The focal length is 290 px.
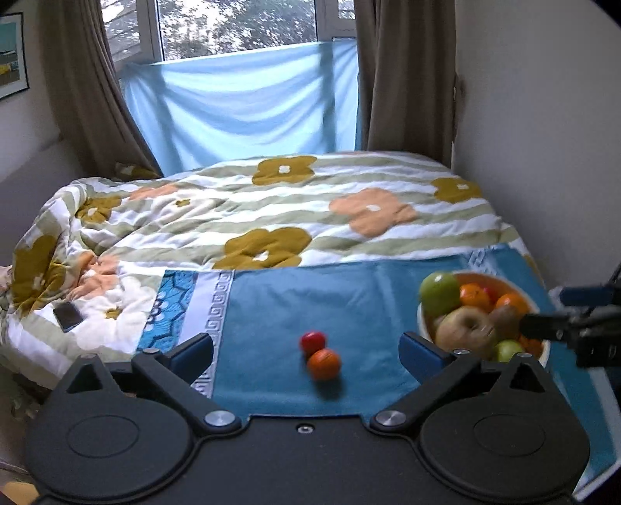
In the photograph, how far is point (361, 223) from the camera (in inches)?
35.32

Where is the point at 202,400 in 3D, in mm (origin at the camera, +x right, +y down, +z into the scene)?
(-28, 35, 69)

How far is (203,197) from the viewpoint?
43.16 inches

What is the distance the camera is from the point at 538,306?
359 millimetres

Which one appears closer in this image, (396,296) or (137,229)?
(396,296)

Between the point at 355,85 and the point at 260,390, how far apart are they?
161.2 cm

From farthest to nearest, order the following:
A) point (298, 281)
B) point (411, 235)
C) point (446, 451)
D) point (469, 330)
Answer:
point (411, 235)
point (298, 281)
point (469, 330)
point (446, 451)

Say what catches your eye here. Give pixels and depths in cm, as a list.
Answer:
- phone (68, 317): 65.5 cm
- mandarin (324, 363): 31.4 cm
- small red fruit (313, 342): 34.0 cm
- flowered quilt (349, 202): 98.8 cm
- blue cloth (369, 295): 42.3 cm

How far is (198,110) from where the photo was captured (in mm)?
1372

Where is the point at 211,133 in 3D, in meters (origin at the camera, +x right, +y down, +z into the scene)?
(-0.542, -0.774, 1.472)

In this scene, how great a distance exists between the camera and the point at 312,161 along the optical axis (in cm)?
122.8

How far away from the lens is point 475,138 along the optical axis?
3.725ft

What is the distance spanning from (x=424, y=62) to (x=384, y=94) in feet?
1.001

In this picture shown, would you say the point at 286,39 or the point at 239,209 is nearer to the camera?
the point at 239,209

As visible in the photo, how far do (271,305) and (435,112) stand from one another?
1456 millimetres

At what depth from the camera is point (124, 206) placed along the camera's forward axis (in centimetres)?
104.5

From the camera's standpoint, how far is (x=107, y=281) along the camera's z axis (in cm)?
78.5

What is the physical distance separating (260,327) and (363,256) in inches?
18.90
